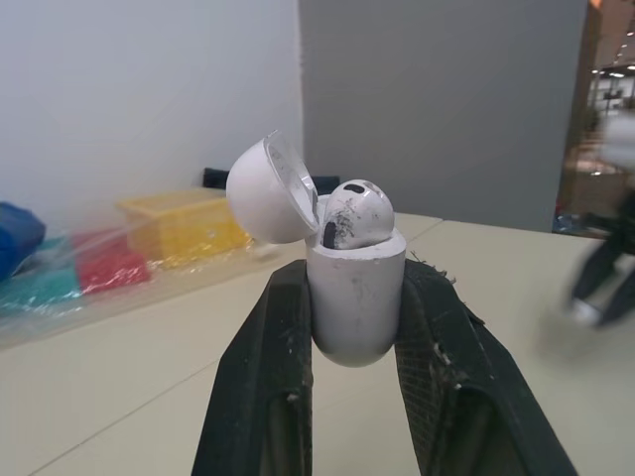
I'm trying to figure out if the white earbud case seen at (355, 298) or the spot at (154, 408) is closer to the camera. Which?
Answer:
white earbud case seen at (355, 298)
How far is the spot at (418, 282) from where the picture was taken? I need it in inches. A rough figure will do. Digits only.
Answer:
3
What distance separates the spot at (77, 308) from the camera? I need it in inches. A rough figure will do. Digits only.
Answer:
15
Where along the depth axis is the spot at (398, 359), counting from the camera? I need it in inches. A rough figure will do. Digits only.
Answer:
3
Give an estimate of the distance between the spot at (499, 374) and the white earbud case seen at (355, 298). I need it in inches. A rough figure will do. Digits only.
Answer:
1
